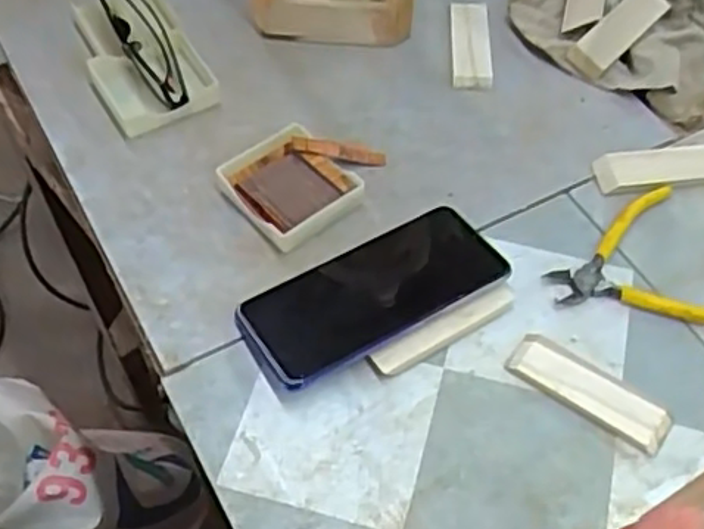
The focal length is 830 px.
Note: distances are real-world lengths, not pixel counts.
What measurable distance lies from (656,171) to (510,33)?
166mm

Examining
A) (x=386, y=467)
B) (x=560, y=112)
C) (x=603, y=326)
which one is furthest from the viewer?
(x=560, y=112)

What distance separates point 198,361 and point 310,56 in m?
0.280

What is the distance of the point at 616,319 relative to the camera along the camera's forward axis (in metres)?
0.515

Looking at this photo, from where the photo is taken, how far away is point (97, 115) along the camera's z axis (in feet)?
2.013

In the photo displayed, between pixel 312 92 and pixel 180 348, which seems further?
pixel 312 92

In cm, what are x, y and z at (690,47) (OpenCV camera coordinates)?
(25.9, -16.5, 63.5)

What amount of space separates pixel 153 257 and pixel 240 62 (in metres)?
0.189

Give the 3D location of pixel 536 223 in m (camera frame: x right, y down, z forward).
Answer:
(0.125, -0.028, 0.557)

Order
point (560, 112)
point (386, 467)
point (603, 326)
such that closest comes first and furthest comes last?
point (386, 467)
point (603, 326)
point (560, 112)

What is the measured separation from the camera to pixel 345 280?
0.522m

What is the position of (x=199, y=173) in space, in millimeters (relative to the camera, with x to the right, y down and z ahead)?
(-105, -63, 582)

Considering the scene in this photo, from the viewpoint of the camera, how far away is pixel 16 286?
1.336 metres

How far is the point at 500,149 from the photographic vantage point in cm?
58.9

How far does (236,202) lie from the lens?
563 mm

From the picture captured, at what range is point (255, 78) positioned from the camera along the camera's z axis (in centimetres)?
63.6

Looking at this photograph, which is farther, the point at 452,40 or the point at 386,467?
the point at 452,40

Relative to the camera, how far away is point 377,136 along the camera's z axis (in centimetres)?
59.2

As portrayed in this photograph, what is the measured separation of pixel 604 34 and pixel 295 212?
0.928 ft

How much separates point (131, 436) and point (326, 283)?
2.094 ft

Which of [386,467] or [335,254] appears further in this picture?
[335,254]

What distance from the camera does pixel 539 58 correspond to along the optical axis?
0.638 m

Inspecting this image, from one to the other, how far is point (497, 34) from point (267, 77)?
184mm
